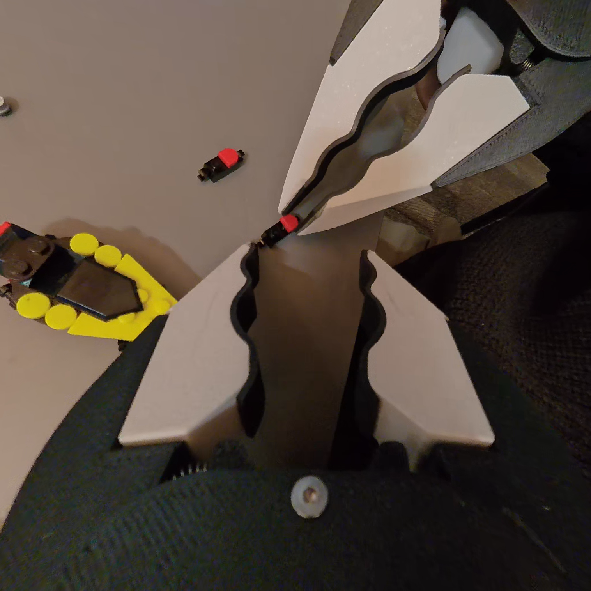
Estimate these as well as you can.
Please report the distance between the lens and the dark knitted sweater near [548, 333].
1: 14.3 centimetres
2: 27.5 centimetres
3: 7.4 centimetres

1

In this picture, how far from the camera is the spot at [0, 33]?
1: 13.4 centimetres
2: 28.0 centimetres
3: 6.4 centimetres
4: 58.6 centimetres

1

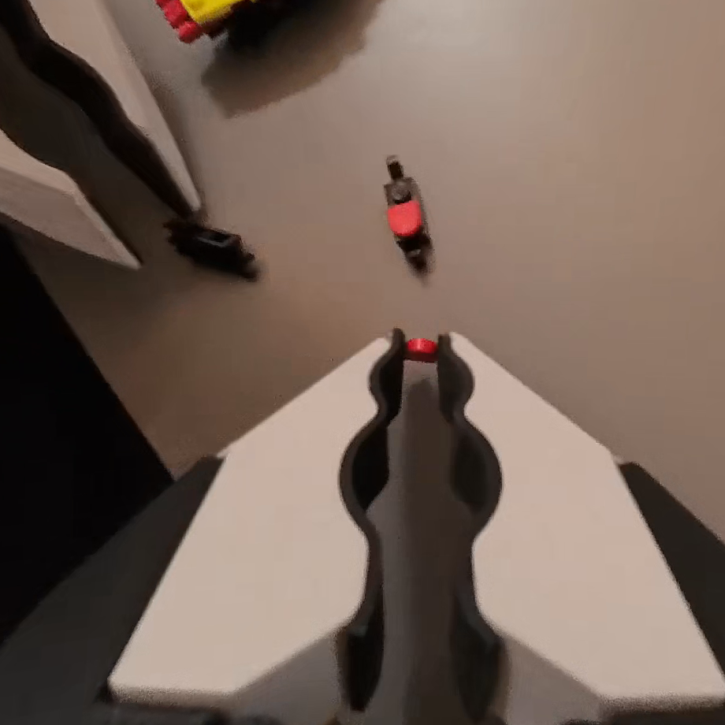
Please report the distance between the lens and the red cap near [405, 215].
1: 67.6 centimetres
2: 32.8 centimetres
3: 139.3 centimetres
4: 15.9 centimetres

4

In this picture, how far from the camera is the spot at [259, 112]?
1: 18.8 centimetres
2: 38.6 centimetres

1

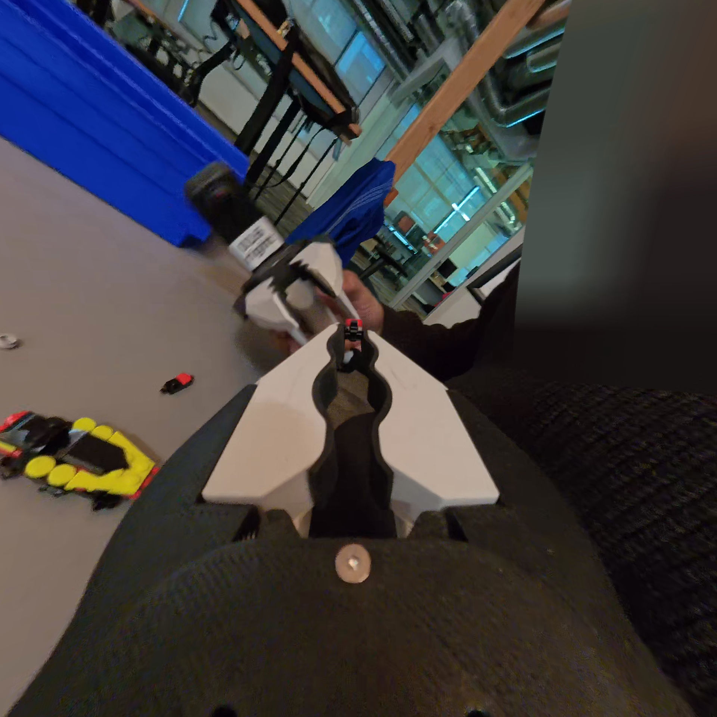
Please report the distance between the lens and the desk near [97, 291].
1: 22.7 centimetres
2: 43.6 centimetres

1

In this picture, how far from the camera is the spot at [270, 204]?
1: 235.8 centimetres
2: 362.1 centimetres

2

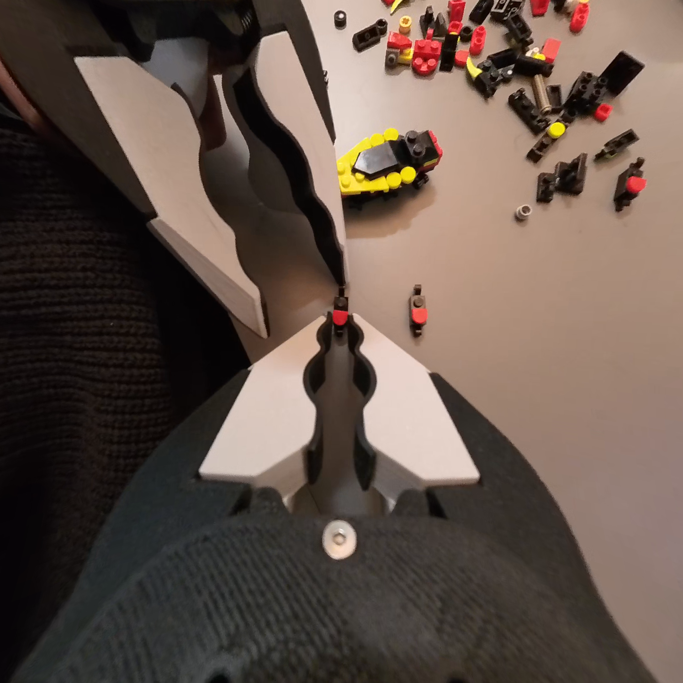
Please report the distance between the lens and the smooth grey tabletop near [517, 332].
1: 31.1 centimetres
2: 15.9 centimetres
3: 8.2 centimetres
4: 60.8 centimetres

2

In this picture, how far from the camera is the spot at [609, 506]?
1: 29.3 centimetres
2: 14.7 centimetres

2

